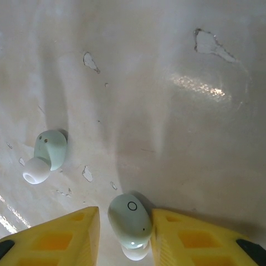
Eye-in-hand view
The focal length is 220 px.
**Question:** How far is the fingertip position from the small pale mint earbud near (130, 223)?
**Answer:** Roughly 0.8 centimeters

